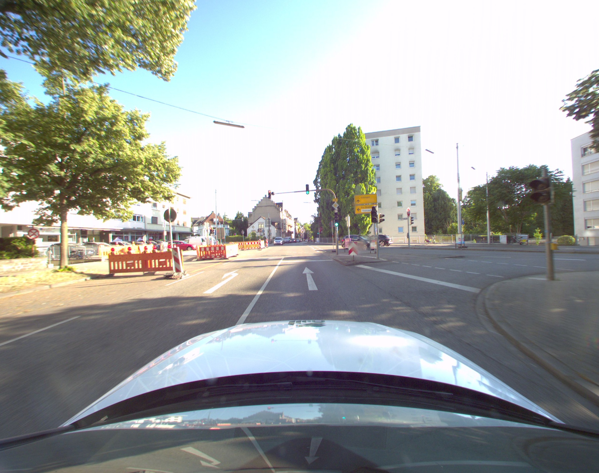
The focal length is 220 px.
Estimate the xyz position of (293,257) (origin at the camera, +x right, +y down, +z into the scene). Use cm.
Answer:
(-80, 169, 1689)

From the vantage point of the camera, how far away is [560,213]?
196ft

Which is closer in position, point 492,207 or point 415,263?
point 415,263

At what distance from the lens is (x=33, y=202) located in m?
9.64

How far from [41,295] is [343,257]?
13.9 m

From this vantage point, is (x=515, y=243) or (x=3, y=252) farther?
(x=515, y=243)

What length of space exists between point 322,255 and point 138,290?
42.1 ft

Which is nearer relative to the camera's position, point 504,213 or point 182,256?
point 182,256

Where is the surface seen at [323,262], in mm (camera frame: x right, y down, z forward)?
(1205, 1614, 13461)

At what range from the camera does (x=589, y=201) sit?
1330 inches

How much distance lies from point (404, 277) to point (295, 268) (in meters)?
5.04

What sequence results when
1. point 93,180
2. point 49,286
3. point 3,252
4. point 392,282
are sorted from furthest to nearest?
point 3,252 → point 93,180 → point 49,286 → point 392,282

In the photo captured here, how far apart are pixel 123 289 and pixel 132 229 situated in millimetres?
35621

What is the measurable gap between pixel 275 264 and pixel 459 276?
28.6 ft

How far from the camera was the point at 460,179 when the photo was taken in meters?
19.3

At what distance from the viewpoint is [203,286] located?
24.4ft

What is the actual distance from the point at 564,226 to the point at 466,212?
55467 mm

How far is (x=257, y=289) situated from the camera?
6.87m

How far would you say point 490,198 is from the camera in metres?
26.6

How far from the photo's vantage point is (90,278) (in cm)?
1027

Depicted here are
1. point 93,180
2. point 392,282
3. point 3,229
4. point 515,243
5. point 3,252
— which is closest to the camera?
point 392,282

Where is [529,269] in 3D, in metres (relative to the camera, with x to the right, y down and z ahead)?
(9.60, 1.43, 9.52)

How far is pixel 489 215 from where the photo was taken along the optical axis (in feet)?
93.5
